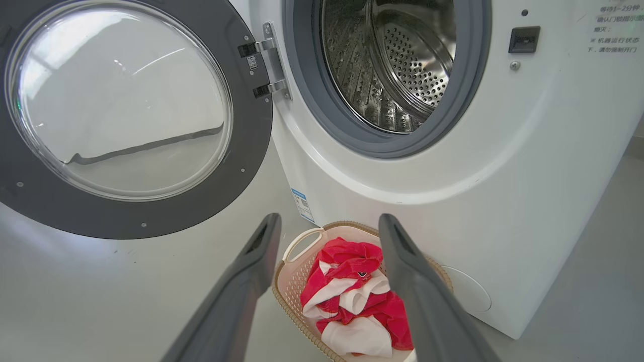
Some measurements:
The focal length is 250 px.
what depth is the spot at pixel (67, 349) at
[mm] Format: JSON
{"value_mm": 641}
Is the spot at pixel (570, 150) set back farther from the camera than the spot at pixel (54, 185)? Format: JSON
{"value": false}
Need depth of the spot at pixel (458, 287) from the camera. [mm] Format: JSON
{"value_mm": 446}
